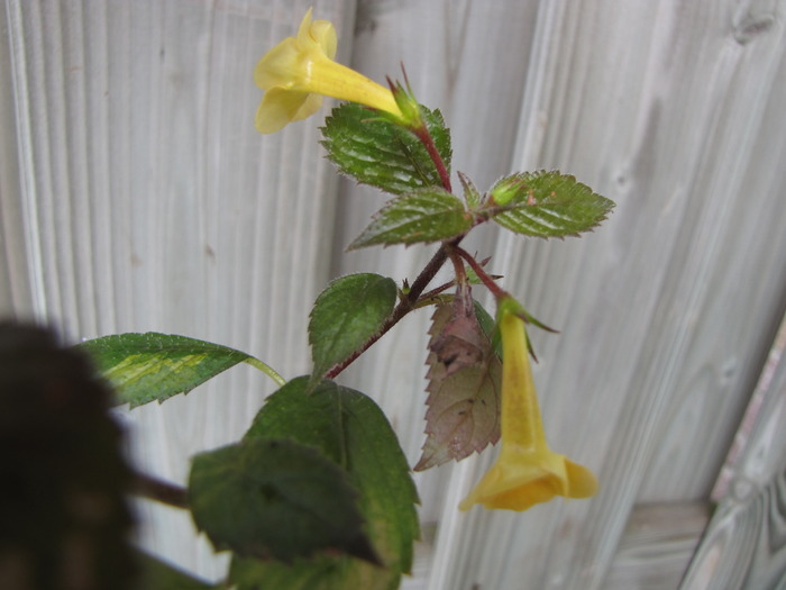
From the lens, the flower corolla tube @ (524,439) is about 141 mm away.
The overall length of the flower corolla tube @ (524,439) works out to 29 mm.
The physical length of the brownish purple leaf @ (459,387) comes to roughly 24 mm.
